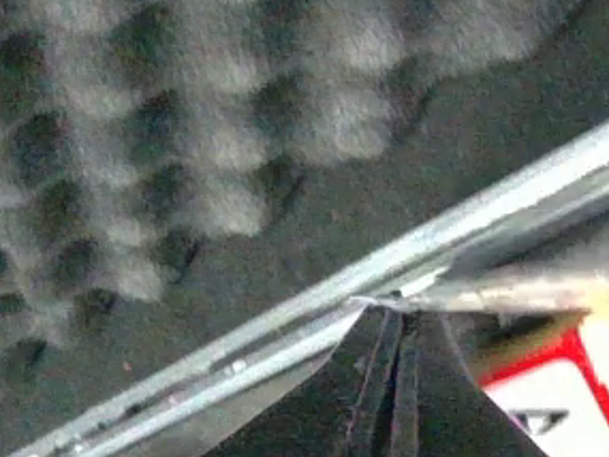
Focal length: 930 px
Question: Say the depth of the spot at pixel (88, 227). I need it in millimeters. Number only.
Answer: 180

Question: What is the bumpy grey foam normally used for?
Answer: cushioning or soundproofing

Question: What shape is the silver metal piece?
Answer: long and straight

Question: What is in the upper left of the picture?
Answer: It is a sheet of grey foam with a bumpy, egg-crate surface.

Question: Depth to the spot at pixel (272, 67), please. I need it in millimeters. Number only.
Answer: 136

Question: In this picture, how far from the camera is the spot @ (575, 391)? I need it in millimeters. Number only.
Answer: 130

